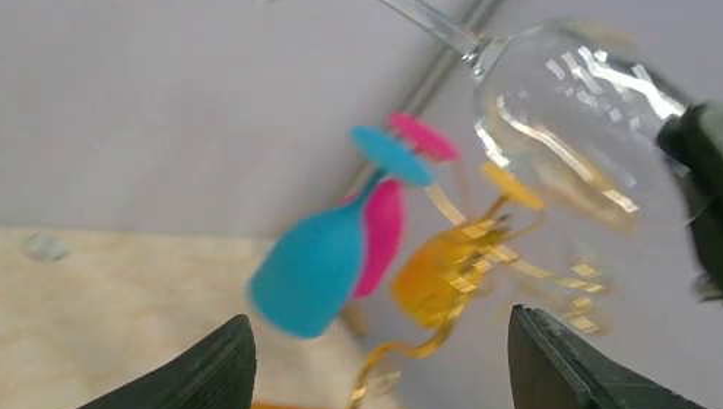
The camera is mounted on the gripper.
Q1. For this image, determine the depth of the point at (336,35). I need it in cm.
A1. approximately 78.8 centimeters

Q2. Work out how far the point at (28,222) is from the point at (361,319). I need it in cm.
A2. approximately 46.1 centimeters

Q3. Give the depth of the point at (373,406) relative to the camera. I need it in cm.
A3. approximately 79.6 centimeters

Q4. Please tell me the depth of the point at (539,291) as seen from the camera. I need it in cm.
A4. approximately 78.7 centimeters

